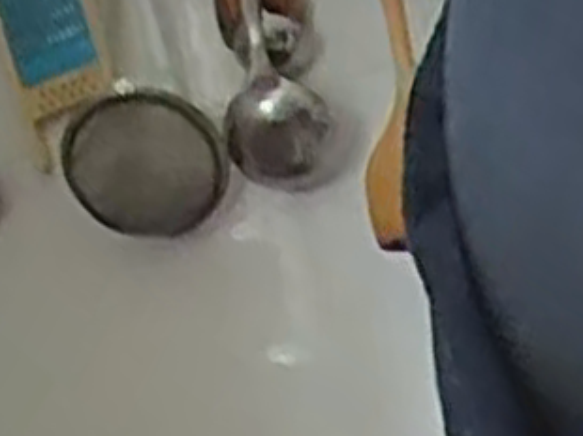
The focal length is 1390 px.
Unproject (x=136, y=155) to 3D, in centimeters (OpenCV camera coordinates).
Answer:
(-13.5, -5.5, 120.7)

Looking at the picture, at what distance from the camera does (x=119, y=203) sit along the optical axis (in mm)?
1177

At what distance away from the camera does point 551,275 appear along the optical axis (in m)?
0.260

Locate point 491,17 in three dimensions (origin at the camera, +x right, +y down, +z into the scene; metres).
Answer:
(0.039, -0.039, 0.276)

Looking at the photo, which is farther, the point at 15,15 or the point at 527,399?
the point at 15,15

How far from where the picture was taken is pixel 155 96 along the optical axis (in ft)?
4.079

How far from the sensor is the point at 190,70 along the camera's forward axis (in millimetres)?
1295

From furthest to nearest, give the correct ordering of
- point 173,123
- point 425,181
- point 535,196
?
point 173,123 > point 425,181 > point 535,196

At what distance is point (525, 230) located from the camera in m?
0.266

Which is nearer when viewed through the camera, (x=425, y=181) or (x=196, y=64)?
(x=425, y=181)

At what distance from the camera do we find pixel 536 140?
0.264 m

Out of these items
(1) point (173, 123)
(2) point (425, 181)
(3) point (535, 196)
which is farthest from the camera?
(1) point (173, 123)

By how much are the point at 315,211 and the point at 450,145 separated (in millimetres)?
935

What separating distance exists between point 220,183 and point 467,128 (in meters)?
0.926

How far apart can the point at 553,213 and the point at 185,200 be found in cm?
95.6

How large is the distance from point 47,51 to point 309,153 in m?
0.282

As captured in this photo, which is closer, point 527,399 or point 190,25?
point 527,399

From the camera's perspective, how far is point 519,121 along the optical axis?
27.0 centimetres

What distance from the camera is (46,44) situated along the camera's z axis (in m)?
1.287

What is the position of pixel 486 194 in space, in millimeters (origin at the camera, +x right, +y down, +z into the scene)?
(39, -5, 278)

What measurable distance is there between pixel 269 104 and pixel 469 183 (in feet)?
2.960

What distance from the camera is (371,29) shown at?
1.235 metres

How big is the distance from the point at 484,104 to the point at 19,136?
109.3 cm
